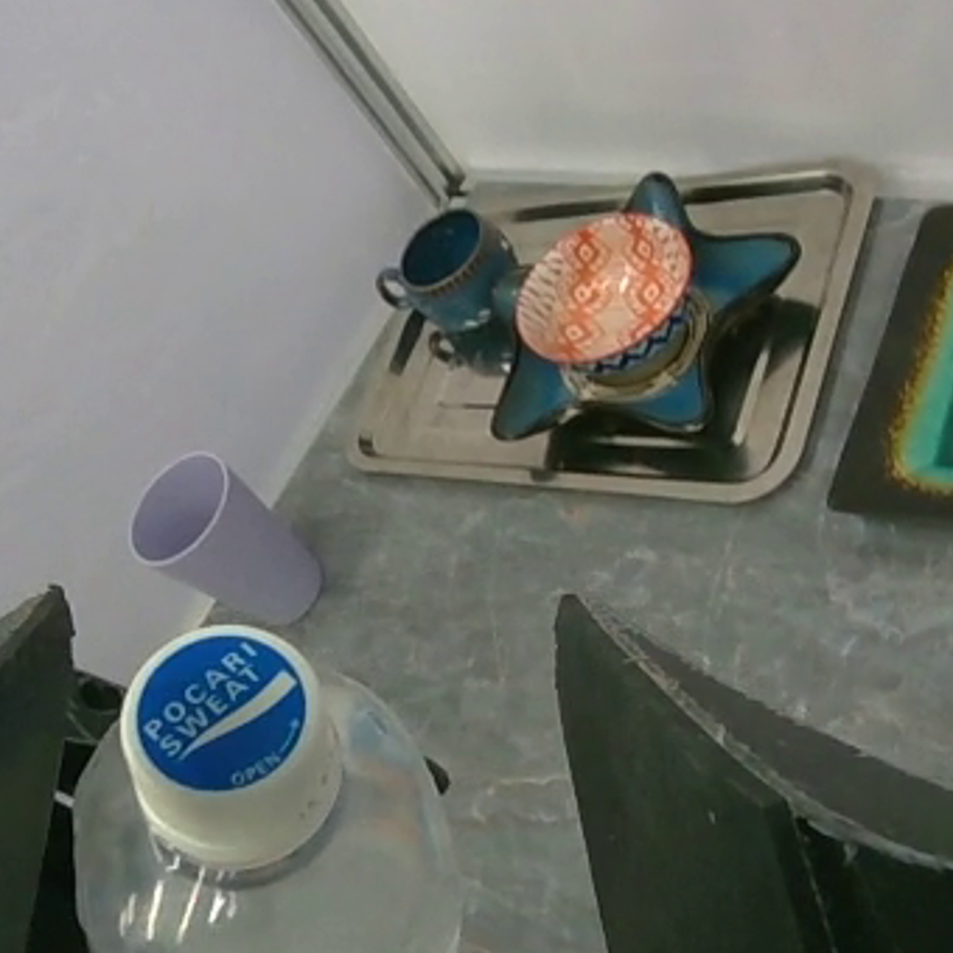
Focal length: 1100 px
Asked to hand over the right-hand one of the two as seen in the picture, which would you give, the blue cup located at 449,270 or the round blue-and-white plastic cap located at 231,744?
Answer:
the blue cup
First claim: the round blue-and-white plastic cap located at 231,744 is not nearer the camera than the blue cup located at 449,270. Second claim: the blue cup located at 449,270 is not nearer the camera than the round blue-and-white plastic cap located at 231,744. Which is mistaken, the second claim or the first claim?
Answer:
the first claim
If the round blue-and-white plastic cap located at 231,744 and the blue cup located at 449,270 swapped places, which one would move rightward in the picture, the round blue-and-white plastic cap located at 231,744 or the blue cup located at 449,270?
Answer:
the round blue-and-white plastic cap
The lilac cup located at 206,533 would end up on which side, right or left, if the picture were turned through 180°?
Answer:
right
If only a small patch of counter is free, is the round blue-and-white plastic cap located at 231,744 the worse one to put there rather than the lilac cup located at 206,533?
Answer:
no
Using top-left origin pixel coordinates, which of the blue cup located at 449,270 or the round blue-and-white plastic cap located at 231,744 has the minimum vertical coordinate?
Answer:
the blue cup
